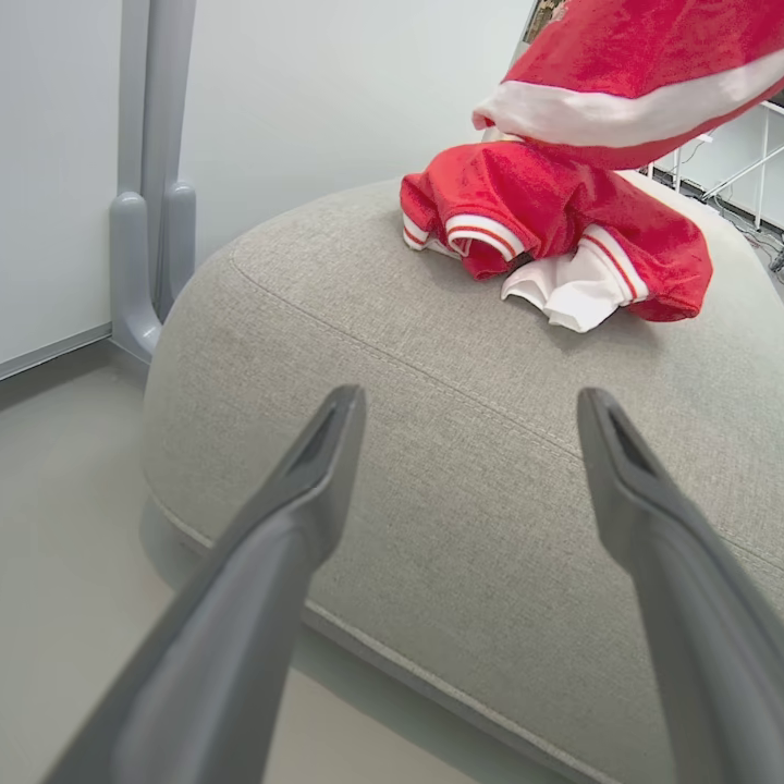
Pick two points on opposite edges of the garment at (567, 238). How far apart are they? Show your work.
Actual span ≈ 20.9 cm
Edge pixels: (429, 166), (700, 308)
Span in pixels = √((700 - 429)² + (308 - 166)²) = 306 px
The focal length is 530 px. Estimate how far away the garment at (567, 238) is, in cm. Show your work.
Distance = focal length · actual span / span in pixels = 530 · 20.9 / 306 = 36.2 cm
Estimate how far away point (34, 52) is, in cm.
40.0
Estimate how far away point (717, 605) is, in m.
0.061
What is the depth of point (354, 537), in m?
0.345
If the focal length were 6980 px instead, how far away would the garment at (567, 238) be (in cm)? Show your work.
Distance = focal length · actual span / span in pixels = 6980 · 20.9 / 306 = 476.7 cm
